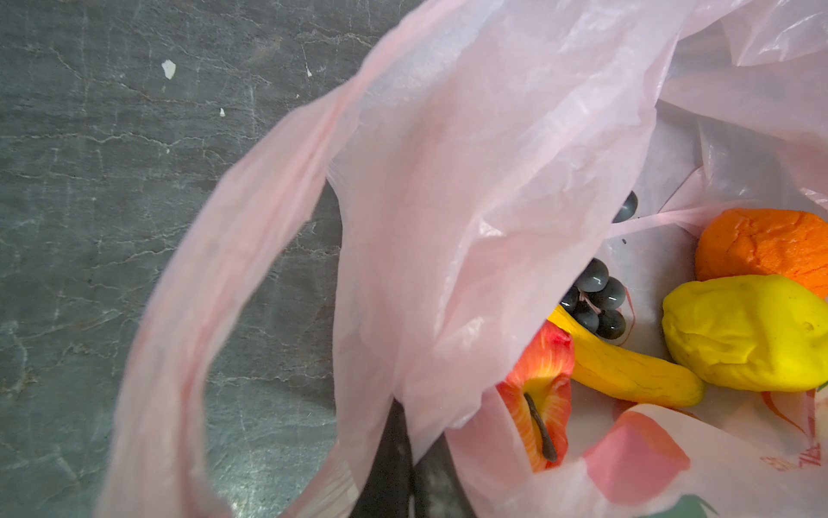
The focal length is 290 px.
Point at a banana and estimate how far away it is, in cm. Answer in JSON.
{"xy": [631, 376], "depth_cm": 17.1}
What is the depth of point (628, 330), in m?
0.204
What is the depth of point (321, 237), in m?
0.159
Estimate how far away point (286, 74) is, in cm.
17.1
